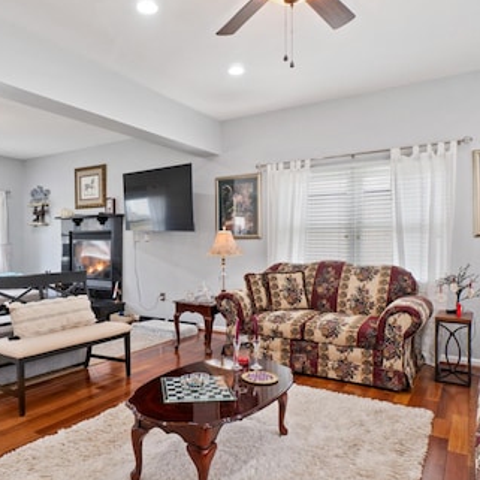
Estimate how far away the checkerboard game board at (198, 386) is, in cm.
213.1
